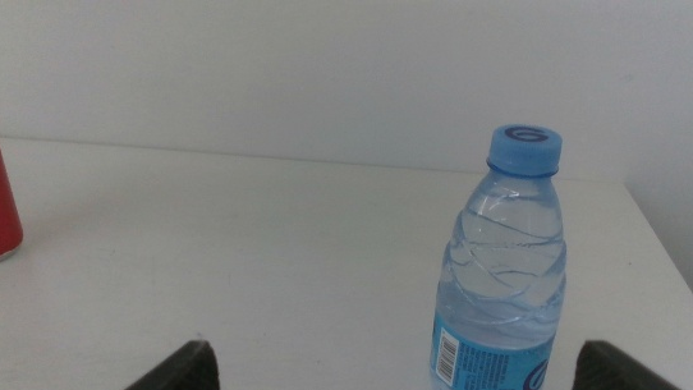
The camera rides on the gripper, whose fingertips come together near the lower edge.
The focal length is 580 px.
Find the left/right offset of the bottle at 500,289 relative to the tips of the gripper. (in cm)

5.6 cm right to line up with the bottle at 500,289.

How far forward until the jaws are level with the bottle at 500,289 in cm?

Approx. 14.3 cm.

